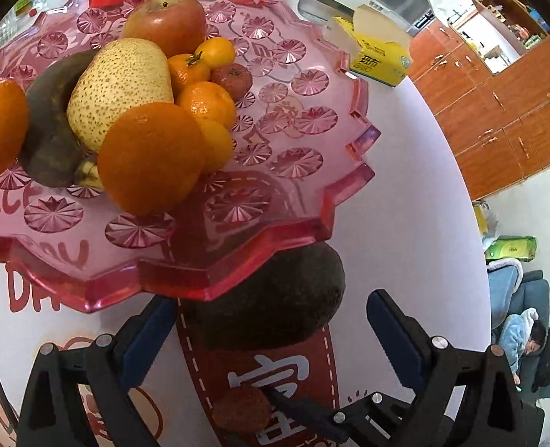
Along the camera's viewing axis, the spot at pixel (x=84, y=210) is 7.2 cm out.
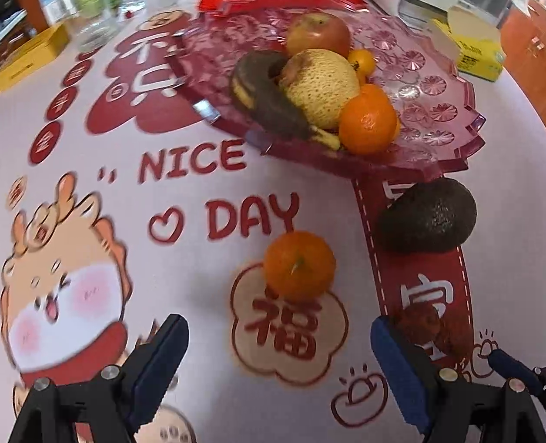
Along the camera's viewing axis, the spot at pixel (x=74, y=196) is 19.6 cm out.
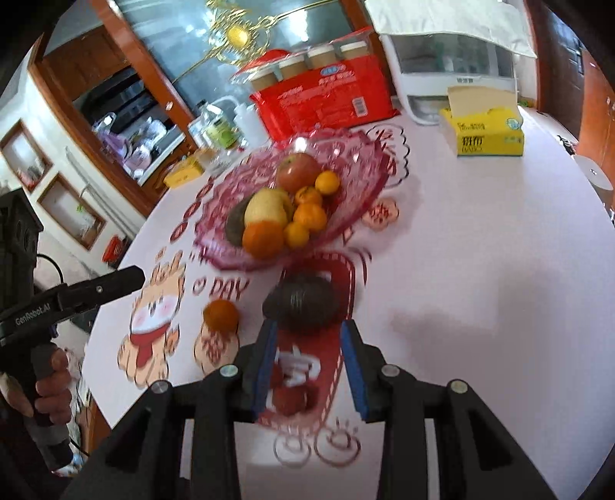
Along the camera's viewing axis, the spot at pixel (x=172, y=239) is 47.4 cm out.
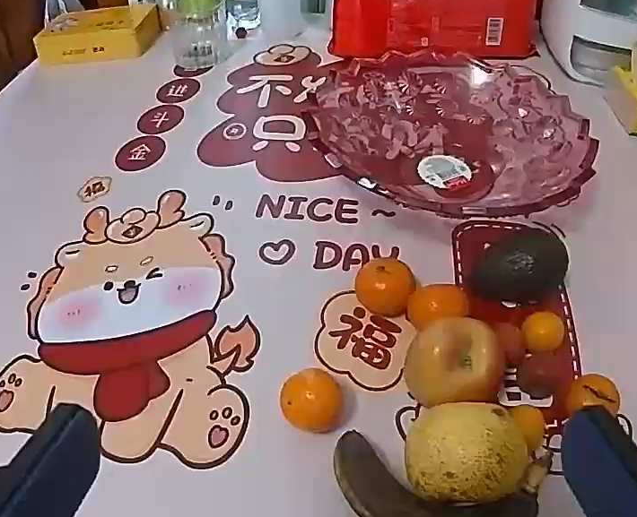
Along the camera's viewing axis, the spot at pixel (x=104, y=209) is 50.8 cm out.
